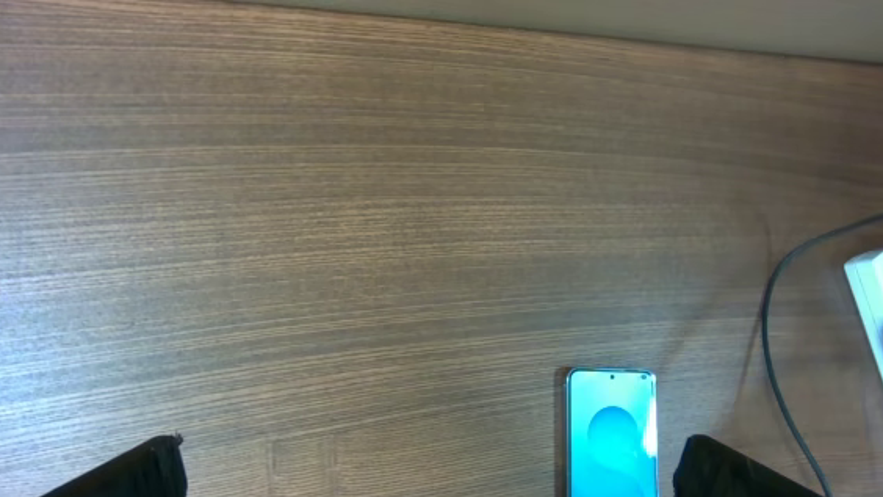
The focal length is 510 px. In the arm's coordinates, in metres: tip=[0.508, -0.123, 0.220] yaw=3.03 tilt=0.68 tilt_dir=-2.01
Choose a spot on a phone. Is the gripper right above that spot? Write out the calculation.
Phone: at (612, 485)
Where the gripper would land: (337, 404)
Error right in the picture ≈ 0.189 m
Error up in the picture ≈ -0.054 m
Picture right, in the arm's axes = (cos(yaw), sin(yaw)) = (cos(3.03), sin(3.03)) = (-0.994, 0.111)
Picture up, in the arm's axes = (-sin(yaw), cos(yaw)) = (-0.111, -0.994)
Move = error right × picture right + error up × picture up = 0.189 × (-0.994, 0.111) + (-0.054) × (-0.111, -0.994) = (-0.182, 0.075) m
New position = tip + move = (0.508, -0.123) + (-0.182, 0.075) = (0.326, -0.048) m
Distance to move = √((-0.182)² + 0.075²) = 0.197 m
Lined up (within 0.02 m)? 0.197 ≥ 0.02, so no
